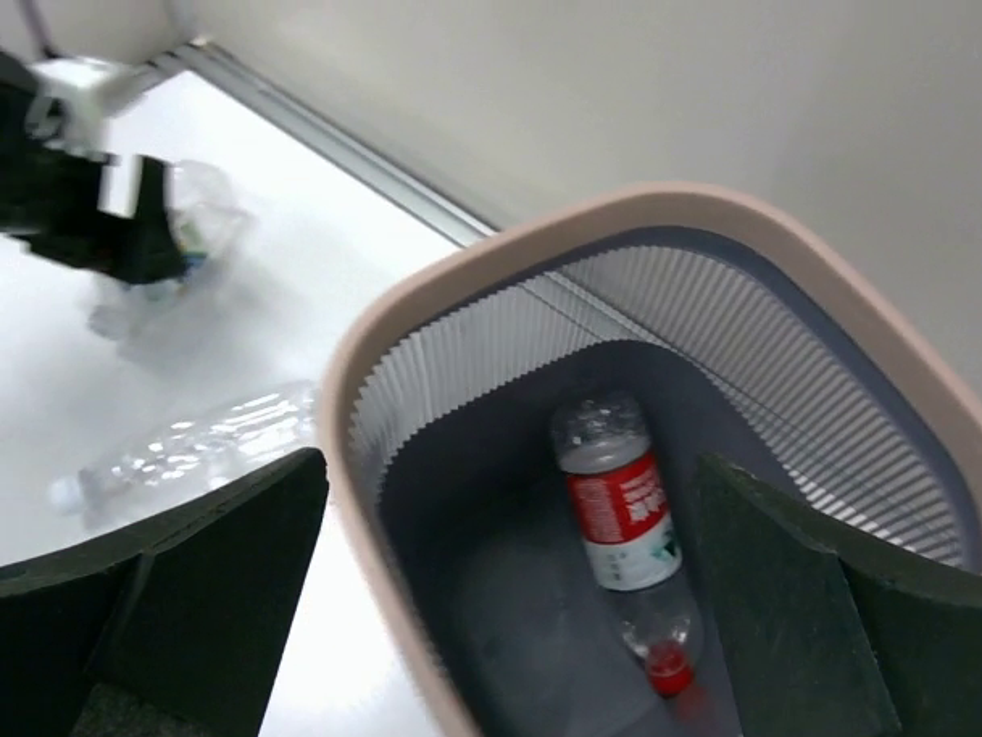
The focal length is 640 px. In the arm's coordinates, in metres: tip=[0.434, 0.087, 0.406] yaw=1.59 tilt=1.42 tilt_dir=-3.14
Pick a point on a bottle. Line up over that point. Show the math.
Bottle: pixel (600, 434)
Going straight down, the gripper lands at: (469, 668)
Gap right in the picture ≈ 0.074 m
Gap up in the picture ≈ 0.124 m
Picture right, in the arm's axes = (cos(yaw), sin(yaw)) = (cos(1.59), sin(1.59)) = (-0.019, 1.000)
Picture up, in the arm's axes = (-sin(yaw), cos(yaw)) = (-1.000, -0.019)
Move = gap right · picture right + gap up · picture up = 0.074 · (-0.019, 1.000) + 0.124 · (-1.000, -0.019) = (-0.125, 0.072) m
Target = tip + move = (0.434, 0.087) + (-0.125, 0.072) = (0.309, 0.159) m
Length of the move = √((-0.125)² + 0.072²) = 0.144 m
Lined up before the move (within 0.02 m)? 0.144 ≥ 0.02, so no
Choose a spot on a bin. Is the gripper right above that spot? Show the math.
Bin: pixel (686, 297)
Going straight down, the gripper lands at: (469, 668)
Gap right in the picture ≈ 0.105 m
Gap up in the picture ≈ 0.163 m
Picture right, in the arm's axes = (cos(yaw), sin(yaw)) = (cos(1.59), sin(1.59)) = (-0.019, 1.000)
Picture up, in the arm's axes = (-sin(yaw), cos(yaw)) = (-1.000, -0.019)
Move = gap right · picture right + gap up · picture up = 0.105 · (-0.019, 1.000) + 0.163 · (-1.000, -0.019) = (-0.165, 0.102) m
Target = tip + move = (0.434, 0.087) + (-0.165, 0.102) = (0.269, 0.189) m
Length of the move = √((-0.165)² + 0.102²) = 0.194 m
Lined up (within 0.02 m)? 0.194 ≥ 0.02, so no
